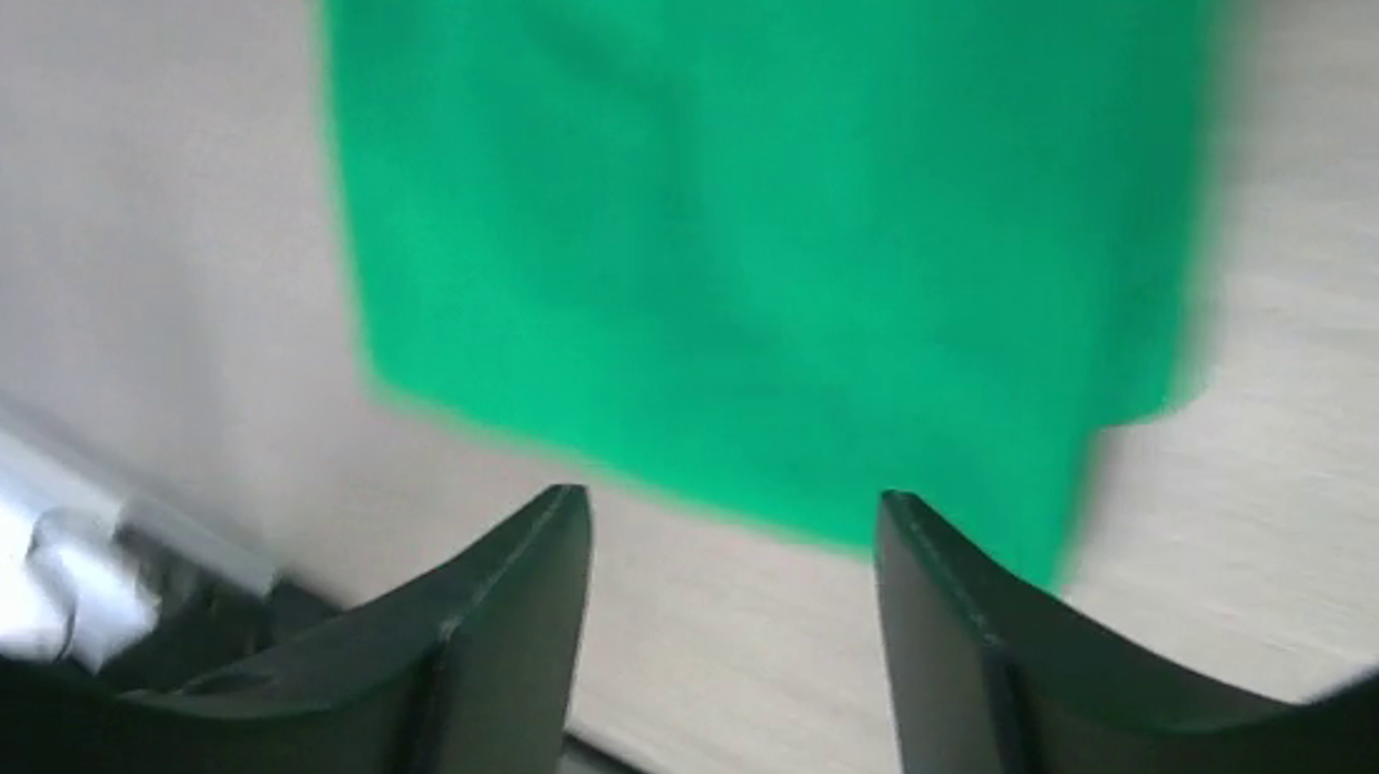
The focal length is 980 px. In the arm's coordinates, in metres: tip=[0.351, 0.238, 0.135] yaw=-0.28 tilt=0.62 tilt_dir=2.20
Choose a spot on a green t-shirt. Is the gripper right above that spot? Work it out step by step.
Green t-shirt: pixel (768, 111)
Where the gripper would land: (964, 259)
Error right in the picture ≈ -0.053 m
Error up in the picture ≈ 0.029 m
Picture right, in the arm's axes = (cos(yaw), sin(yaw)) = (cos(-0.28), sin(-0.28)) = (0.961, -0.276)
Picture up, in the arm's axes = (-sin(yaw), cos(yaw)) = (0.276, 0.961)
Move = error right × picture right + error up × picture up = -0.053 × (0.961, -0.276) + 0.029 × (0.276, 0.961) = (-0.043, 0.042) m
Target = tip + move = (0.351, 0.238) + (-0.043, 0.042) = (0.308, 0.280) m
Length of the move = √((-0.043)² + 0.042²) = 0.060 m
Lined up (within 0.02 m)? 0.060 ≥ 0.02, so no
